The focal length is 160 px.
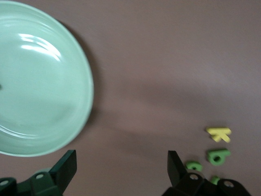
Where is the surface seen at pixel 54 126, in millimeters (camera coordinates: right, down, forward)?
(-114, 39, 232)

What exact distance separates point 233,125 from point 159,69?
0.485 ft

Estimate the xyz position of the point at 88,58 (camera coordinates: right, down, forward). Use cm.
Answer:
(-6.1, -5.7, 22.0)

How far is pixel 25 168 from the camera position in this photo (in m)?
0.25

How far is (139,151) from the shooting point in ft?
0.83

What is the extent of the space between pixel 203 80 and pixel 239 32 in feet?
0.26

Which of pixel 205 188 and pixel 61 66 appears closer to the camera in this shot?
pixel 205 188

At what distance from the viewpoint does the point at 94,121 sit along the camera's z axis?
24.0 cm

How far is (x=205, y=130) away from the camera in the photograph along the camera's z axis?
0.25m

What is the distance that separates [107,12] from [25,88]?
0.515 feet

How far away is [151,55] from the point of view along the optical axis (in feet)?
0.73

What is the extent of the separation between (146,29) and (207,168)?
0.24 metres

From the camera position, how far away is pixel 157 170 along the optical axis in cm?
26.0

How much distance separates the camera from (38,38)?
20.8 centimetres

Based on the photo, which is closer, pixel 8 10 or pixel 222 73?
pixel 8 10

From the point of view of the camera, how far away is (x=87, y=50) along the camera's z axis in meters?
0.22

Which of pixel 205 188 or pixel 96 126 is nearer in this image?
pixel 205 188
